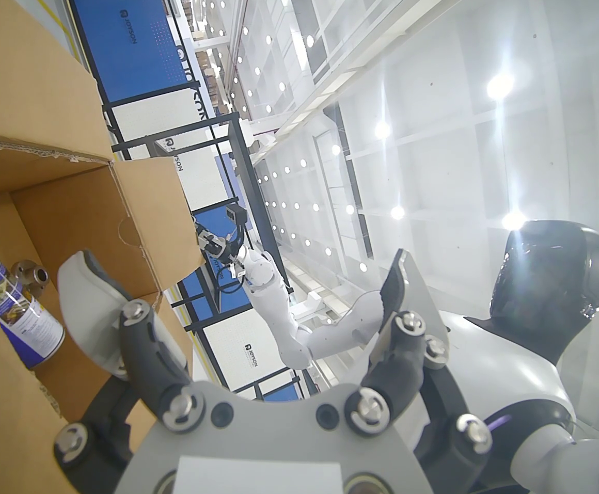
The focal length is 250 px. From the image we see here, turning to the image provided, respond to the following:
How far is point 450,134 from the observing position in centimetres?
408.9

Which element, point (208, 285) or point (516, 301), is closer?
point (516, 301)

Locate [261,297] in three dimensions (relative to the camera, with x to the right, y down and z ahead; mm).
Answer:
(-102, 135, 663)

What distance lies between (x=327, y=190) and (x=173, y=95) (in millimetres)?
4768

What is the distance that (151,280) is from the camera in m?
0.402

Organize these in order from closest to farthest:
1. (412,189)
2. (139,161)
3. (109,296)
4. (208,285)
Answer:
(109,296) < (139,161) < (208,285) < (412,189)

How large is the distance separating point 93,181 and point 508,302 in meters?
0.753

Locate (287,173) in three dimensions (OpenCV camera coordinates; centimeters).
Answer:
(-38.1, -241.2, 803.1)

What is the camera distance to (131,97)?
94.06 inches

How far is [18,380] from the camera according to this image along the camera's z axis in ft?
0.329

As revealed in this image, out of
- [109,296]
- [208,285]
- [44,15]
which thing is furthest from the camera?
[44,15]

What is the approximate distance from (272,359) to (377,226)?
3.837 m

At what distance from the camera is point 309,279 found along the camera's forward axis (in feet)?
26.589

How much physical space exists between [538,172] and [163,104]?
4.785 meters

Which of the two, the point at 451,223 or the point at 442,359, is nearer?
the point at 442,359

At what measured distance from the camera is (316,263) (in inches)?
320.59

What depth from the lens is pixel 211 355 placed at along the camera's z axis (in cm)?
310.5

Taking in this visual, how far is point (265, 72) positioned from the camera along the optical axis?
22.494 ft

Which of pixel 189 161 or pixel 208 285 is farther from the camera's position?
pixel 189 161

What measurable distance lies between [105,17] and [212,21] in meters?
6.207

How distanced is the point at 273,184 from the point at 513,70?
252.12 inches

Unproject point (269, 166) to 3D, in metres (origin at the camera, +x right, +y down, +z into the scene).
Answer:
(-1.012, -2.749, 8.323)

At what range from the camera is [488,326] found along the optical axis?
0.461 m
